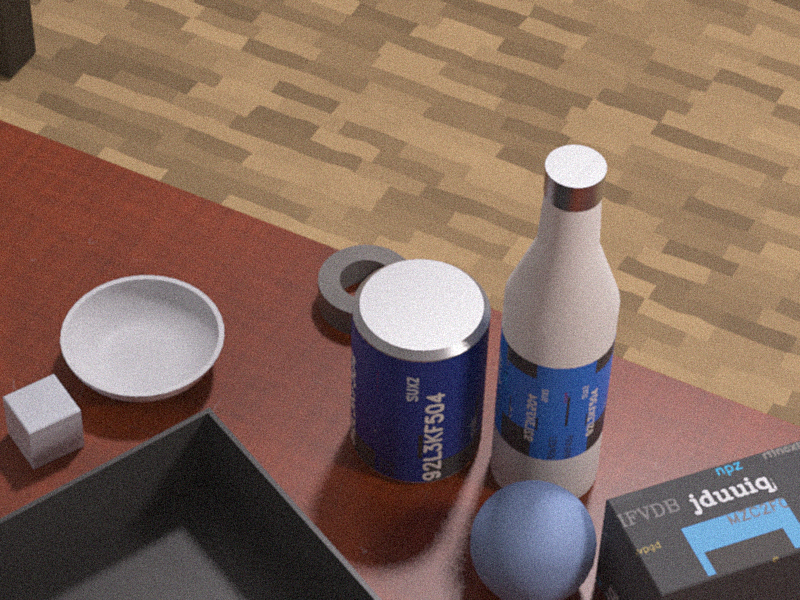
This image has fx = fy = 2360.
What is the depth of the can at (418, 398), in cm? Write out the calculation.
Actual span: about 12.6 cm
Edges: (416, 482), (422, 259)
Span in the image = sqrt((422 - 416)^2 + (482 - 259)^2) = 223 px
Distance = focal length * actual span / span in the image = 2360 * 12.6 / 223 = 133.3 cm
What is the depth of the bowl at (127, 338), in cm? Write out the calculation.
Actual span: about 9.2 cm
Edges: (61, 338), (223, 338)
Span in the image = 223 - 61 = 162 px
Distance = focal length * actual span / span in the image = 2360 * 9.2 / 162 = 134.0 cm
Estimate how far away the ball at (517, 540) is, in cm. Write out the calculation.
Actual span: about 6.6 cm
Edges: (470, 540), (596, 540)
Span in the image = 596 - 470 = 126 px
Distance = focal length * actual span / span in the image = 2360 * 6.6 / 126 = 123.6 cm
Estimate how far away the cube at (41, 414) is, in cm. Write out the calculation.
Actual span: about 4.3 cm
Edges: (28, 386), (60, 456)
Span in the image = sqrt((60 - 28)^2 + (456 - 386)^2) = 77 px
Distance = focal length * actual span / span in the image = 2360 * 4.3 / 77 = 131.8 cm
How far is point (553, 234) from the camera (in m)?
1.173
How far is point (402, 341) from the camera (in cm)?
123.7
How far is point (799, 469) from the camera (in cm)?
123.5
